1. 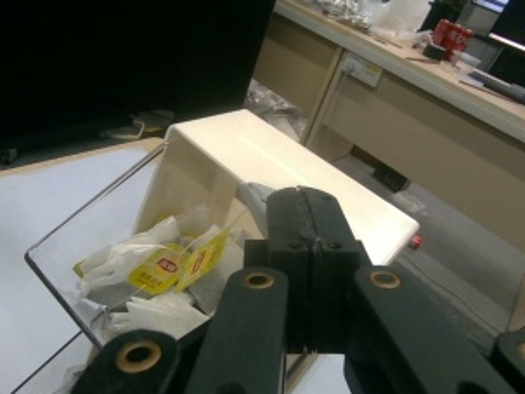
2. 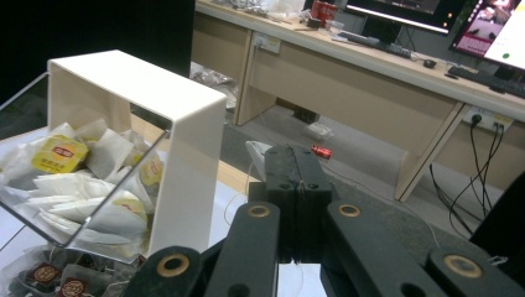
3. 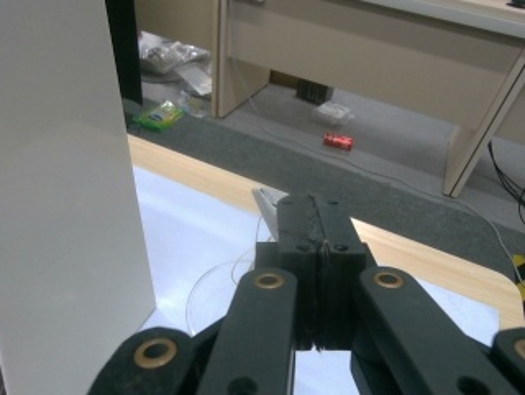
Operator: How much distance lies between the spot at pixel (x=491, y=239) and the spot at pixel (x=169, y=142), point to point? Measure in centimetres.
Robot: 140.1
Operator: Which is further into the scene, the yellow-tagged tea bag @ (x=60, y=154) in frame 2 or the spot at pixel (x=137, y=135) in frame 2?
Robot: spot at pixel (x=137, y=135) in frame 2
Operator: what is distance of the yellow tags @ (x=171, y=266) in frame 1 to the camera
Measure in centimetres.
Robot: 20.5
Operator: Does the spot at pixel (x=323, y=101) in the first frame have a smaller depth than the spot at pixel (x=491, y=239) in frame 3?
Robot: no
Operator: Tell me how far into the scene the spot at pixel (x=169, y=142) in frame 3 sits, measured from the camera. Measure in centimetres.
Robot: 161.7
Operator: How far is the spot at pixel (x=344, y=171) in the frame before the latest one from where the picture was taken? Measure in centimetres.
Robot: 175.0
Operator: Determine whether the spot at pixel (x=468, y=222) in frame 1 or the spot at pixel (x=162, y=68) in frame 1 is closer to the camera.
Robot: spot at pixel (x=162, y=68) in frame 1
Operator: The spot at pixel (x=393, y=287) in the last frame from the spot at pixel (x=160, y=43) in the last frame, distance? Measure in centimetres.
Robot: 243.5
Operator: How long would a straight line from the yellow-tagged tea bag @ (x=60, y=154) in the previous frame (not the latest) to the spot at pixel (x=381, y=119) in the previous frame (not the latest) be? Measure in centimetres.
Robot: 149.7
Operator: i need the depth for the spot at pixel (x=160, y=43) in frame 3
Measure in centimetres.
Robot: 220.7
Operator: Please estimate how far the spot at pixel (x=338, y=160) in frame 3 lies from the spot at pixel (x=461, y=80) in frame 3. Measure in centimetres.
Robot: 59.6
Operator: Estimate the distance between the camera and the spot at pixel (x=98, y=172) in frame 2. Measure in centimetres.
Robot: 23.0
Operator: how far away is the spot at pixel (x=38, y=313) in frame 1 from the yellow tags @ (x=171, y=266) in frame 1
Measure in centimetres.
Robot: 24.0
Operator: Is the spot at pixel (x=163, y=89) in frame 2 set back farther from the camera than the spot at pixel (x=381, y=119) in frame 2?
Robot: no
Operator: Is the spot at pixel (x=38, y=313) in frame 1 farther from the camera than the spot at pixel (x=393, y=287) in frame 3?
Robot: yes
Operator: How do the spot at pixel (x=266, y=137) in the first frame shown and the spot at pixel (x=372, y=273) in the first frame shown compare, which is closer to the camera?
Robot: spot at pixel (x=372, y=273) in the first frame shown
